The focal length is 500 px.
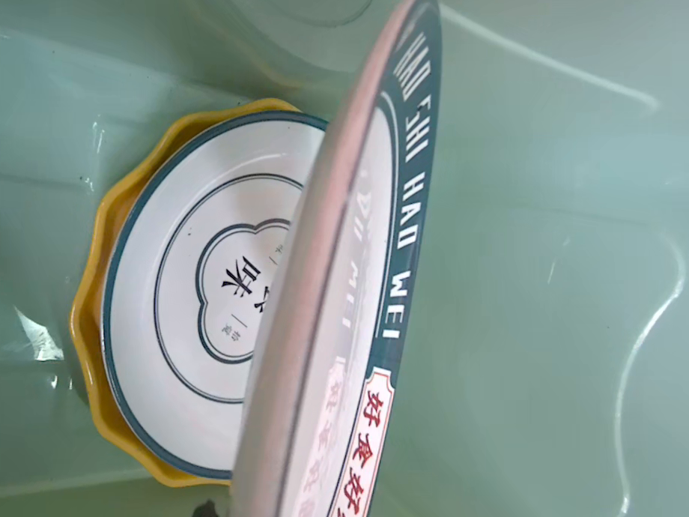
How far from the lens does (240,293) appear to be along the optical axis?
25.5 centimetres

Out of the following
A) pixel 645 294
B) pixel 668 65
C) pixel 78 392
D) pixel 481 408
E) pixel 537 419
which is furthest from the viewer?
pixel 481 408

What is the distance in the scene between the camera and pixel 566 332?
0.299 meters

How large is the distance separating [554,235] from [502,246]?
0.028 meters

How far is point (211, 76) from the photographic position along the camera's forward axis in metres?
0.234

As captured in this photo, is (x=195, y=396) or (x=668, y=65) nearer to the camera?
(x=668, y=65)

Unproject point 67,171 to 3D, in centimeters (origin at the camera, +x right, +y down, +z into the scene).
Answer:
(-12.8, -3.8, 20.9)

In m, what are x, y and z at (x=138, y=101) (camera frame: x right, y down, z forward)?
(-0.100, -0.071, 0.226)

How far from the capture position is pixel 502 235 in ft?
1.066

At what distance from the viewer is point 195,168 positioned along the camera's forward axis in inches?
8.44

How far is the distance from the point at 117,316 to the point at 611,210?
244 millimetres

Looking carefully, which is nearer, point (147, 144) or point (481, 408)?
point (147, 144)

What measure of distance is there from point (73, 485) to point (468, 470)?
225 millimetres

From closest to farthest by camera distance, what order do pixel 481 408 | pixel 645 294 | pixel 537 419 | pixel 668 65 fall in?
pixel 668 65 → pixel 645 294 → pixel 537 419 → pixel 481 408

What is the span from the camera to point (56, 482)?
23.1 cm

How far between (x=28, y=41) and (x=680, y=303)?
1.021 ft

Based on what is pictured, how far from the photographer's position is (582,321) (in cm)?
29.5

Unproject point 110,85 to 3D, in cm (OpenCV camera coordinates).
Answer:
(-11.0, -7.6, 21.5)

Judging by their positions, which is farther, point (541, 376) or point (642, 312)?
point (541, 376)

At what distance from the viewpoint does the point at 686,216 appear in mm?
266

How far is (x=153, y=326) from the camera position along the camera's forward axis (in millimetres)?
221

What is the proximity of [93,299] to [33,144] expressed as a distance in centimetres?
7.0

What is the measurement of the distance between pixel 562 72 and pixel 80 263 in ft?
0.687
